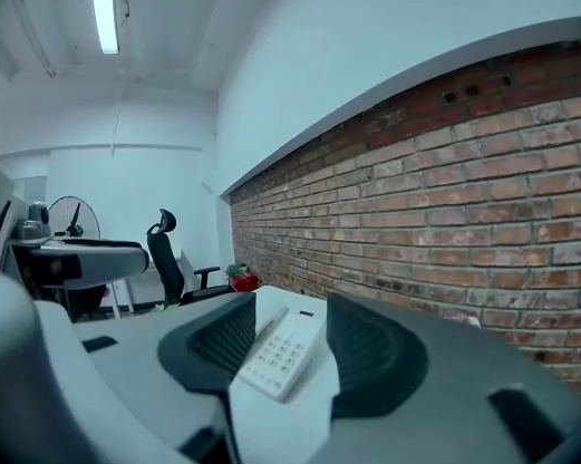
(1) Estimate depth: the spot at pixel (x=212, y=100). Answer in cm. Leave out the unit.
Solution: 197
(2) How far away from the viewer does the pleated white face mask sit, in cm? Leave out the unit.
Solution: Not found.
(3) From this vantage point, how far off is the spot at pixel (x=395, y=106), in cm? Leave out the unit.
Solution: 42
